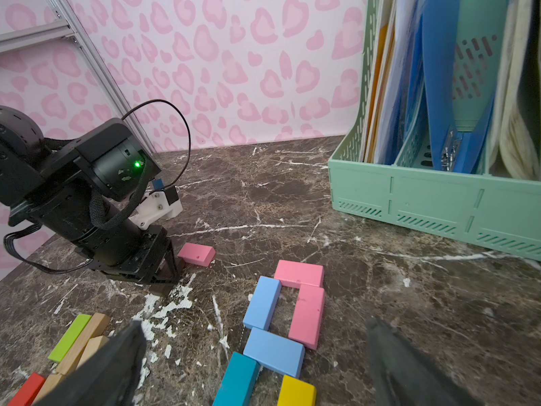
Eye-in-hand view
Am I, at my fingertips, closer than 8.6 centimetres to the teal block at [237, 384]? Yes or no? No
Which way is the red block at [37, 379] from the fingertips, left or right, and how far? No need to be exact. Say it as you would aloud. Left by twenty-nine centimetres
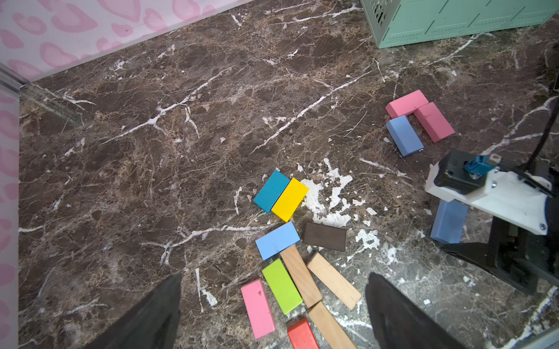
Am I, at my fingertips, closer than 9 centimetres to the yellow block at [295, 190]? Yes or no? No
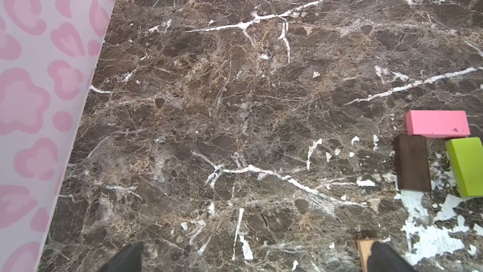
Am I, at my fingertips, closer than 50 centimetres to the lime green block at [476, 184]? Yes or no? Yes
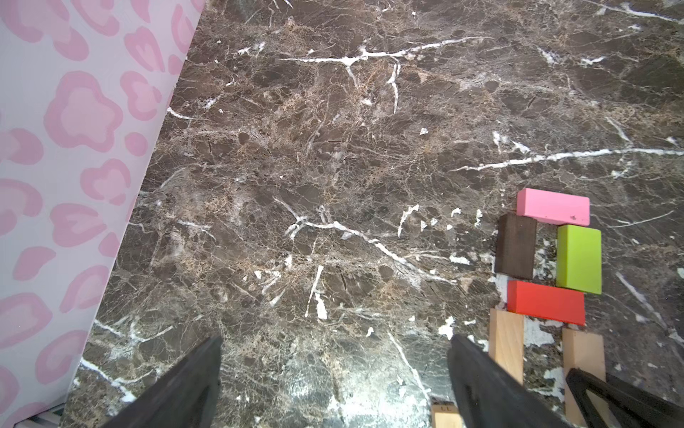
Am I, at my fingertips, closer than 17 centimetres to the marble? Yes or no? No
